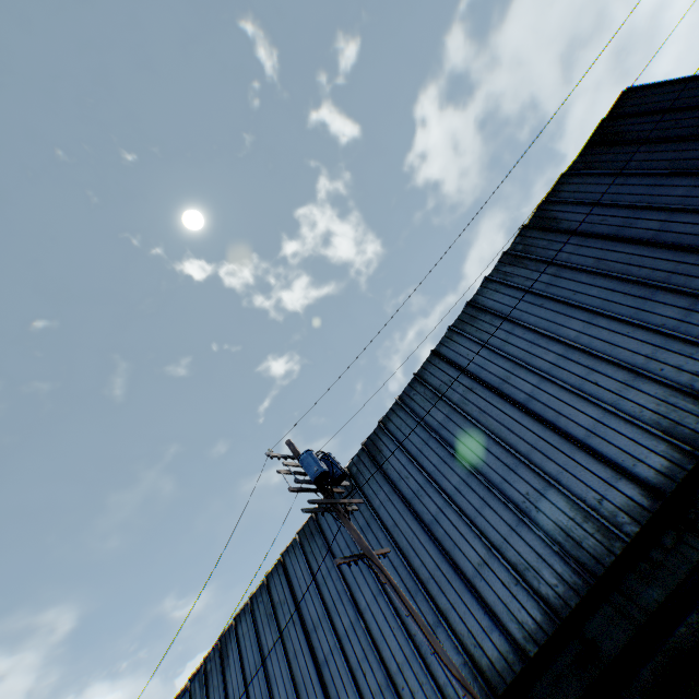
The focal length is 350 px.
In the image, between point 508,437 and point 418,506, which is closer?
point 508,437

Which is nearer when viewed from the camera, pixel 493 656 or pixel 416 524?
pixel 493 656

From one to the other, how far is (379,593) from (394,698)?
2888 millimetres

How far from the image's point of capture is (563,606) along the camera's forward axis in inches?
381

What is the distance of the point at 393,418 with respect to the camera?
55.0 ft

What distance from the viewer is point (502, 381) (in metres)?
13.8

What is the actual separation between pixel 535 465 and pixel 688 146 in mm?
12858

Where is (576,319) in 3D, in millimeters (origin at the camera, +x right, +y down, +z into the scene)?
(8318, -1102, 12828)

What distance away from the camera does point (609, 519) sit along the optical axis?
980cm

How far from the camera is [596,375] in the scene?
1158 centimetres

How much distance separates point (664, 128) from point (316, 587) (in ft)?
77.8

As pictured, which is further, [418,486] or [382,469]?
[382,469]

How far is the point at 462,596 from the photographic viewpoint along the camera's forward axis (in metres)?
11.5

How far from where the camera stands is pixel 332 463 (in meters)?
9.09

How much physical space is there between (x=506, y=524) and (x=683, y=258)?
1039 cm

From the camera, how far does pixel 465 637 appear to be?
10945 millimetres

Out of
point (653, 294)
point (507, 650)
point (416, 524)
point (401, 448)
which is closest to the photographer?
point (507, 650)

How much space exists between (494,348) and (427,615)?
33.0ft

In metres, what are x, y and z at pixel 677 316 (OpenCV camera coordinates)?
(10.09, -1.02, 10.75)

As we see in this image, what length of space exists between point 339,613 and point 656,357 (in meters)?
14.9

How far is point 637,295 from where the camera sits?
1177 cm

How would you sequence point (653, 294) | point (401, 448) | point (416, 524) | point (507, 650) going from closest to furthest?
point (507, 650) → point (653, 294) → point (416, 524) → point (401, 448)

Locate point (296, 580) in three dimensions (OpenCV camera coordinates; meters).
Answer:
(-2.51, 10.96, 16.58)
